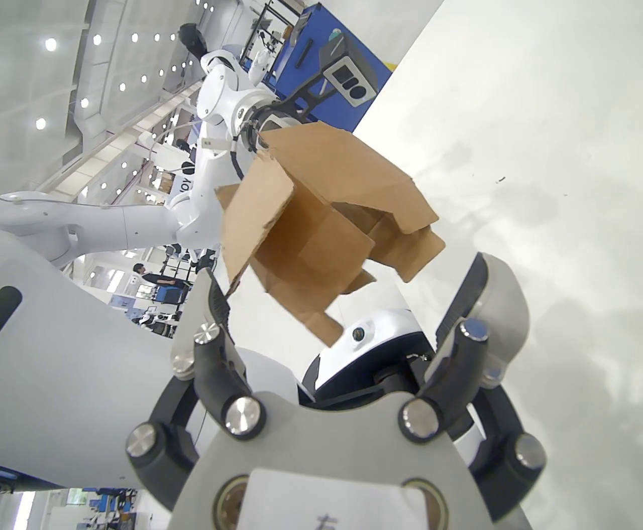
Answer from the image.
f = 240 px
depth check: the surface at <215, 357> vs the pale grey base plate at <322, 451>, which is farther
the surface at <215, 357>

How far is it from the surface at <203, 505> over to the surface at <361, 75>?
31 cm

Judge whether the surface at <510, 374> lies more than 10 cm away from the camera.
yes

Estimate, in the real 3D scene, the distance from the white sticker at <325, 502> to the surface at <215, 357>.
5 cm

